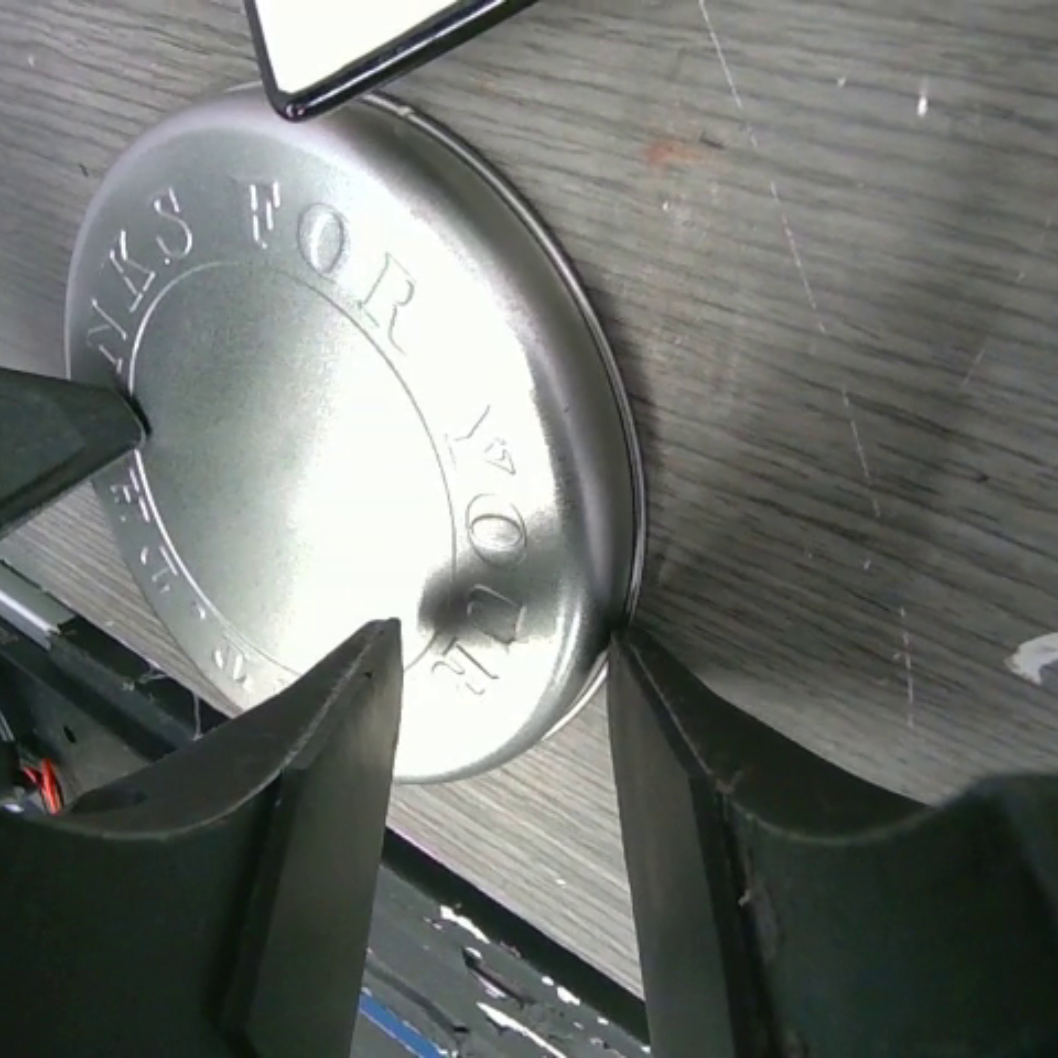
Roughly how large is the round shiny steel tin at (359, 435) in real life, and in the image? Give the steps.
True size ≈ 12.2 cm
Opposite edges: (227, 96), (489, 765)
Size in the image = √((489 - 227)² + (765 - 96)²) = 718 px
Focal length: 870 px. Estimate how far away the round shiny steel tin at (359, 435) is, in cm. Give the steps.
Depth = focal length · true size / size in the image = 870 · 12.2 / 718 = 14.8 cm
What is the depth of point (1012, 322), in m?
0.101
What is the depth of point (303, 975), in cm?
8.1
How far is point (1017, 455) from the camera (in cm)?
10.6
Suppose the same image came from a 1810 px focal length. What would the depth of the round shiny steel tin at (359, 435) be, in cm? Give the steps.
Depth = focal length · true size / size in the image = 1810 · 12.2 / 718 = 30.8 cm
